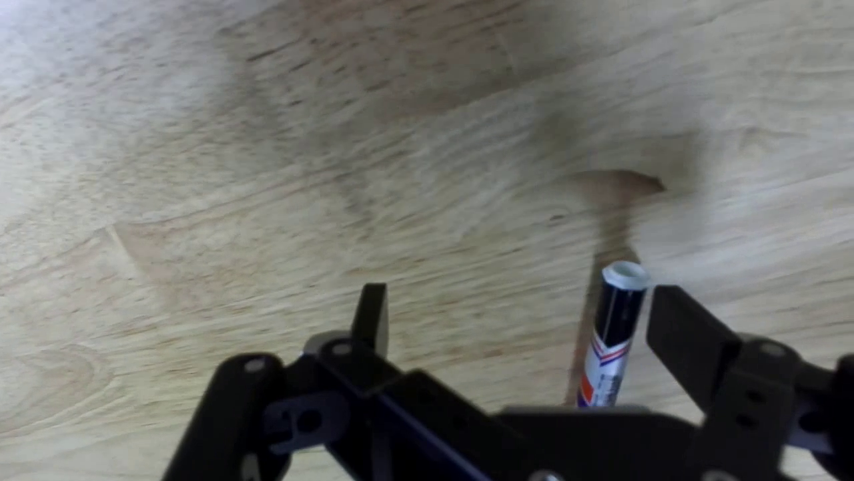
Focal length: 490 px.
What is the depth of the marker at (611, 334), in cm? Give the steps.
True size ~ 1.4 cm
Endpoints: (593, 331), (631, 339)
Apparent size = sqrt((631 - 593)**2 + (339 - 331)**2) = 39 px
Distance = focal length * true size / apparent size = 490 * 1.4 / 39 = 17.6 cm
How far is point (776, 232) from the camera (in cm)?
17.2
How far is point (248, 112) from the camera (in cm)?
18.4
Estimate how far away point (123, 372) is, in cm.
26.0
